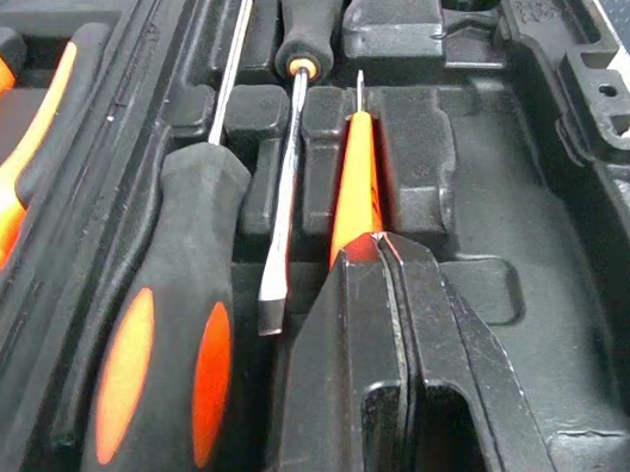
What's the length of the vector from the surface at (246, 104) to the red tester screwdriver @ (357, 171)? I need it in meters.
0.043
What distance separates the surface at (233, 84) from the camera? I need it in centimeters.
15.4
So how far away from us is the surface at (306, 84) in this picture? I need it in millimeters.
152
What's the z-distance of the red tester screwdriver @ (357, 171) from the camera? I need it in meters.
0.123
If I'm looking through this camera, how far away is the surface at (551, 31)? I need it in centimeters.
15.1
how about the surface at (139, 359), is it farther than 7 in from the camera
no
